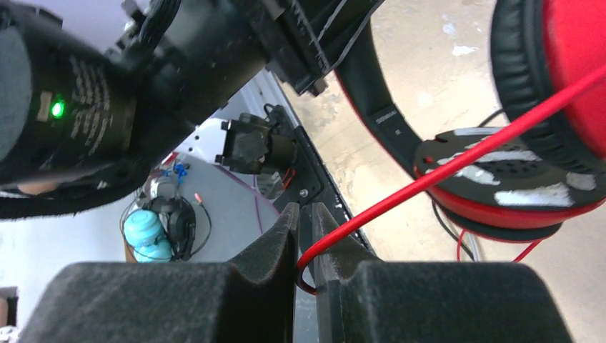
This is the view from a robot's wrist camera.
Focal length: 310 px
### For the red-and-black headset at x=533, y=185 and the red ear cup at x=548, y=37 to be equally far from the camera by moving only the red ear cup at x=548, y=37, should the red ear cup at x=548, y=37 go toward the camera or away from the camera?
away from the camera

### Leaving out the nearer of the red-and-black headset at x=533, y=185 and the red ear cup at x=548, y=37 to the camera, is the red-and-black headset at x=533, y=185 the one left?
yes

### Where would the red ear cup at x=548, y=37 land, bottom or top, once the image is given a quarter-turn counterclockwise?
top

